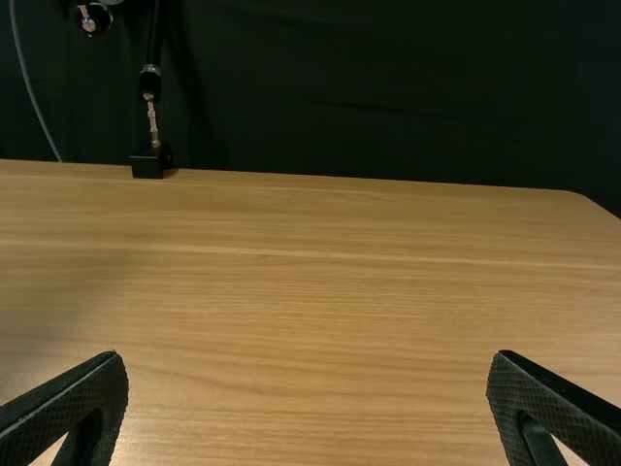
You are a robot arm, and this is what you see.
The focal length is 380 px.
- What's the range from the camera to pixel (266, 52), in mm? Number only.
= 614
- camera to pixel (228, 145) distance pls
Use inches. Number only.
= 27.0
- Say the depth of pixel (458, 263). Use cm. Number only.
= 42.2
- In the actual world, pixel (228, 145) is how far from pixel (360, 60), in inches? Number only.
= 10.6
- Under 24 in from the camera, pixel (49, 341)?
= Yes.
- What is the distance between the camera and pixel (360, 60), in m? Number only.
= 0.617
